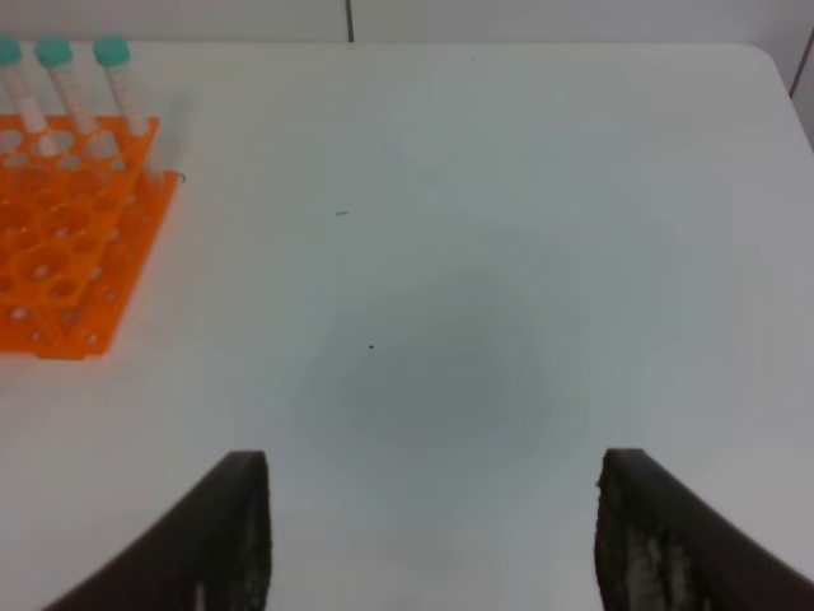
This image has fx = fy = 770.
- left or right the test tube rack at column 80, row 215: Left
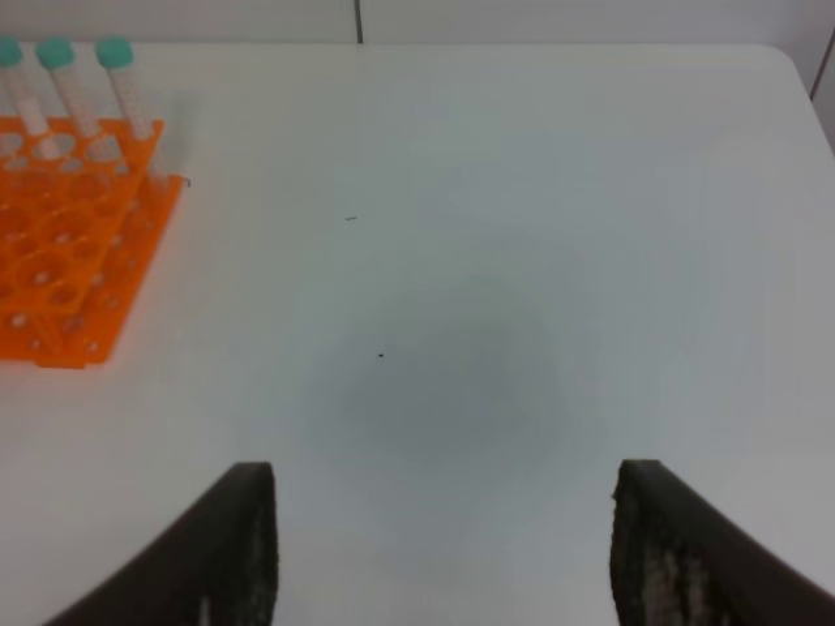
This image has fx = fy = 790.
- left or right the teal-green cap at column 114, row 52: Left
